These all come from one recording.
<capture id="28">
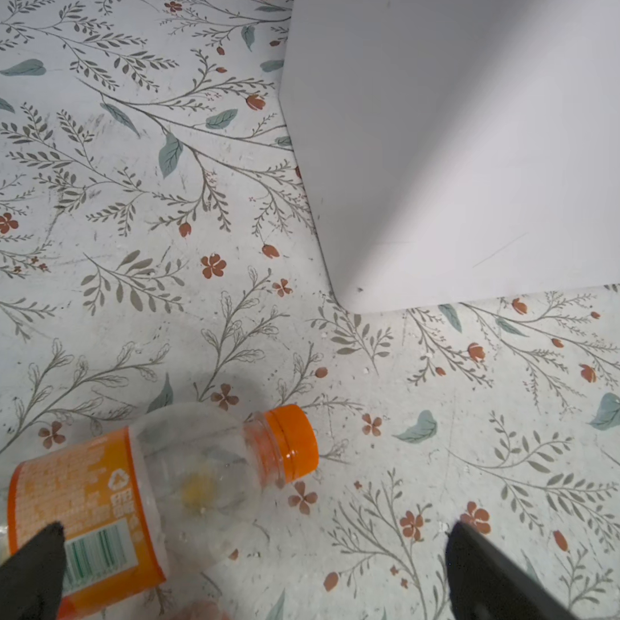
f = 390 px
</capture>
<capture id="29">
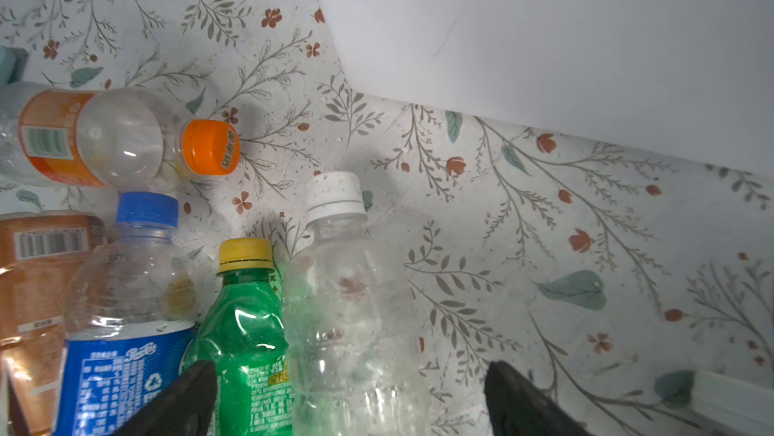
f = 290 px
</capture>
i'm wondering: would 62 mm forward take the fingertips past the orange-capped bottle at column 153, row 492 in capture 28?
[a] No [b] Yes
[b]
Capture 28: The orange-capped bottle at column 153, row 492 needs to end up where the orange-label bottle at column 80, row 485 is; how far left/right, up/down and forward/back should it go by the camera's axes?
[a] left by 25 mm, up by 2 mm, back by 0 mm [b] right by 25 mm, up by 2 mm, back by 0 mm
[a]
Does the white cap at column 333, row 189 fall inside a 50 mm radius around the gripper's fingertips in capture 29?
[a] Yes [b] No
[b]
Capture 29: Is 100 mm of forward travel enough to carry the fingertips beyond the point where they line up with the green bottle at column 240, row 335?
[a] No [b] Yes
[b]
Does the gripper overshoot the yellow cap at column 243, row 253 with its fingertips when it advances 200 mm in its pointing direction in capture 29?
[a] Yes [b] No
[a]
